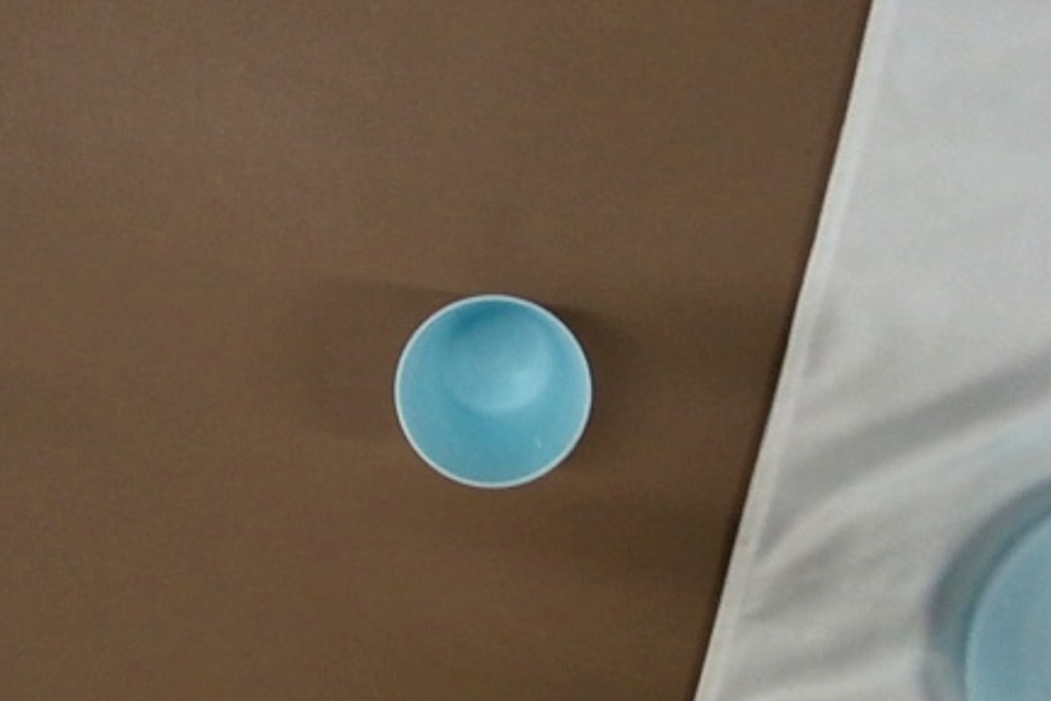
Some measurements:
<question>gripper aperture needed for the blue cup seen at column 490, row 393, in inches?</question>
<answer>3.2 inches</answer>
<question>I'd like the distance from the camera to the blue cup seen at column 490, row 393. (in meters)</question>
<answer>0.439 meters</answer>
